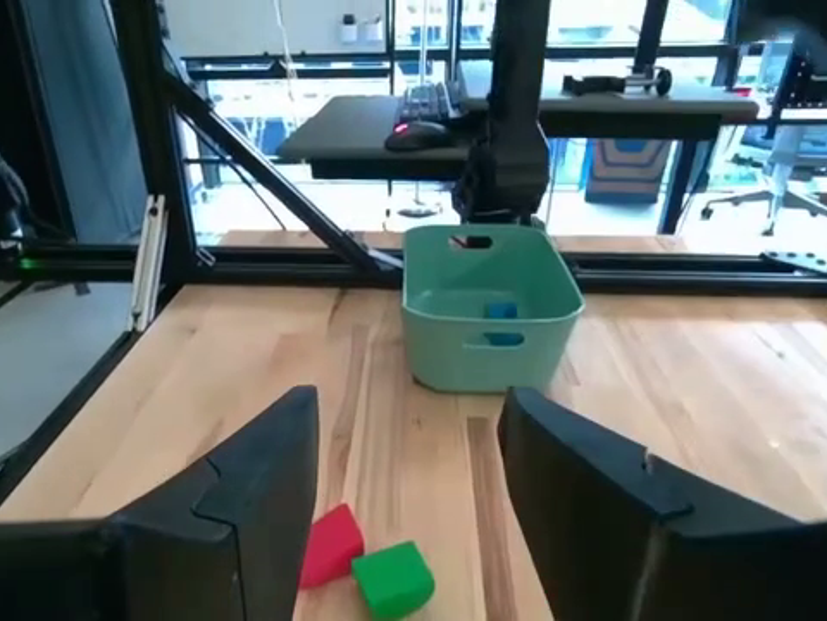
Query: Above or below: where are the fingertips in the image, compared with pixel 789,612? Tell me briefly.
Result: In the image, the fingertips are above pixel 789,612.
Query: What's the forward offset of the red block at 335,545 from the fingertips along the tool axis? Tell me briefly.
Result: 15.6 cm from the fingertips.
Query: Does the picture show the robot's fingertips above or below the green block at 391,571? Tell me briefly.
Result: In the picture, the robot's fingertips are above the green block at 391,571.
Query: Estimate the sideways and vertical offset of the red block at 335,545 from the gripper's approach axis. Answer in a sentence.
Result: The gripper should go 2.6 cm to the left and 18.0 cm down.
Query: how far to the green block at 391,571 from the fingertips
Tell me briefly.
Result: About 22.8 cm straight-line.
